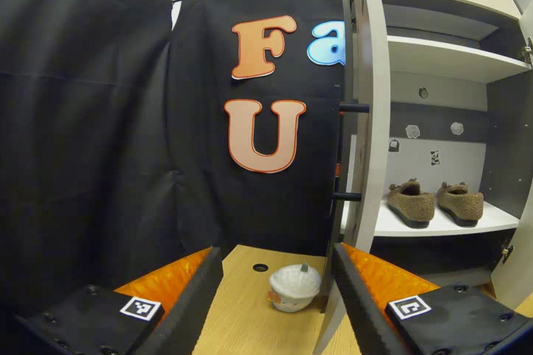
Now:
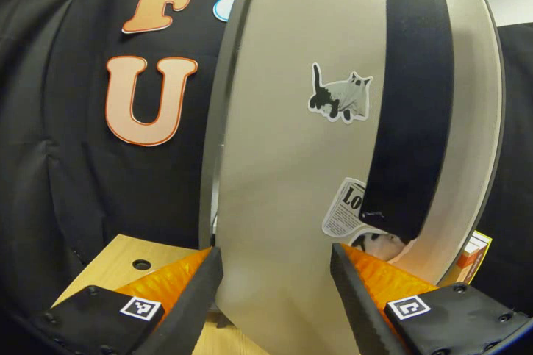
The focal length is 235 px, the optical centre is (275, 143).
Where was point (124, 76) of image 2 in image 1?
[242, 116]
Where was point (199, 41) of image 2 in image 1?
[303, 84]
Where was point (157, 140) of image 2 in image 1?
[277, 168]
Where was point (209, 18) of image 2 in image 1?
[306, 62]
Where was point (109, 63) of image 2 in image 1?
[227, 106]
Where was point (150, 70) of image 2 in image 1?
[265, 111]
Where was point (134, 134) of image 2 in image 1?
[256, 163]
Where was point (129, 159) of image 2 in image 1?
[251, 184]
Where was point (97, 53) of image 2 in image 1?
[211, 96]
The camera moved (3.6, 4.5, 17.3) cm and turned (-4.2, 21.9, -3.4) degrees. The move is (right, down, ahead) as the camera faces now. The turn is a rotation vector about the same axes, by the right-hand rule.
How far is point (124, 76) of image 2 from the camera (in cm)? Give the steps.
In image 1: (242, 116)
Lens distortion: too large to triangulate
Depth by eye ≈ 61.5 cm
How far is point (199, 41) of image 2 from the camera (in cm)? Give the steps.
In image 1: (303, 84)
Lens distortion: too large to triangulate
Depth by eye ≈ 65.1 cm
